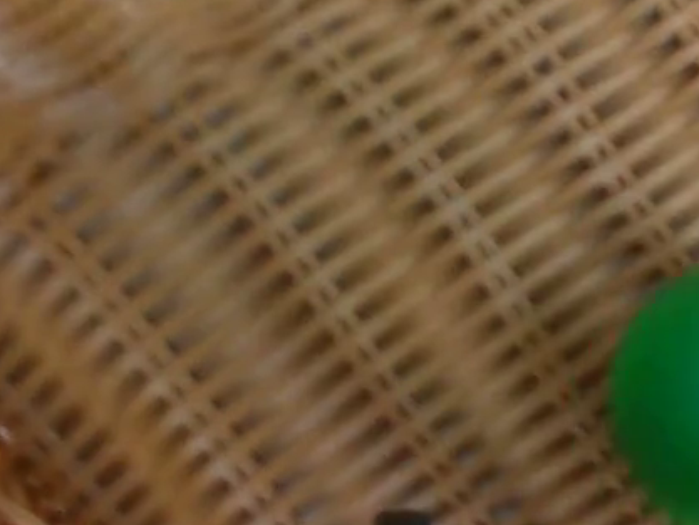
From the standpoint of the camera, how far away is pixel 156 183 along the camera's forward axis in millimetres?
159

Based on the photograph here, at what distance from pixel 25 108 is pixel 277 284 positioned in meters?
0.045

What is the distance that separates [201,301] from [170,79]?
34mm

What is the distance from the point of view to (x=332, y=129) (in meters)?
0.160

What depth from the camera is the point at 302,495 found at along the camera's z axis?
0.156 m

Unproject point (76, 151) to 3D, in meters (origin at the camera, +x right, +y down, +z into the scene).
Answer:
(-0.041, -0.017, 0.156)

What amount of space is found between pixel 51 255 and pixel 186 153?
25 mm

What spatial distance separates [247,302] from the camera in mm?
158

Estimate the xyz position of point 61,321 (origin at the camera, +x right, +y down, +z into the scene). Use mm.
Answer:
(-43, 9, 155)

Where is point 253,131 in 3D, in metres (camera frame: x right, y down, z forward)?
(-0.015, -0.020, 0.159)

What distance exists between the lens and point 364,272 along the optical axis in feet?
0.519

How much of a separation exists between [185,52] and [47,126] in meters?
0.023

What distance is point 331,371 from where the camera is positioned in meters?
0.157

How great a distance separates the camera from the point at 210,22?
0.522ft

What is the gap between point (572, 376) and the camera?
0.159 m

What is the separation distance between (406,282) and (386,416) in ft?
0.069

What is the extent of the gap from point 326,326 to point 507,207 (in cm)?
3.4

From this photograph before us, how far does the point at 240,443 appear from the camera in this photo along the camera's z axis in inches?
6.13
